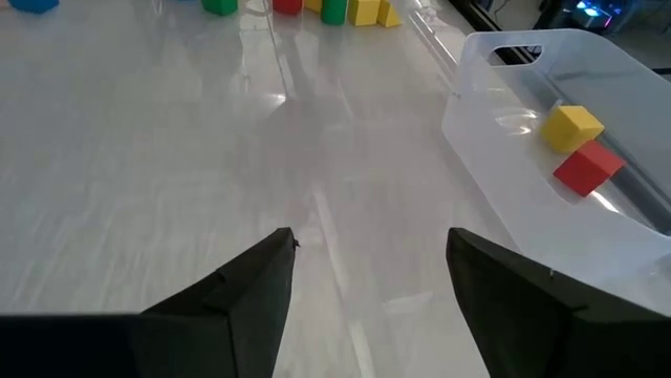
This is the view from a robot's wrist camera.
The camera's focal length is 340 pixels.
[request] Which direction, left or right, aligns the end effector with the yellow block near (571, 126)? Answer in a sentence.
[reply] Relative to the end effector, the yellow block near (571, 126) falls on the right.
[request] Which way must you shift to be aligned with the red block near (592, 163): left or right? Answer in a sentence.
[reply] Measured against the claw, the red block near (592, 163) lies right.
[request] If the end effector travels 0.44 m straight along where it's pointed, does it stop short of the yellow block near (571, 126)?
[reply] no
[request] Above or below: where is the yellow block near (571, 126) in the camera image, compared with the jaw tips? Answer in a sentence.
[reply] In the camera image, the yellow block near (571, 126) is above the jaw tips.
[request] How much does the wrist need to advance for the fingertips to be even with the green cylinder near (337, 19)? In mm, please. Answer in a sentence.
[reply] The remaining forward travel before the fingers are even with the green cylinder near (337, 19) is 379 mm.
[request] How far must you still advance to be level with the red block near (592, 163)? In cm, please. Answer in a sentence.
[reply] Along where the gripper points, the separation between its tips and the red block near (592, 163) is 16.1 cm.
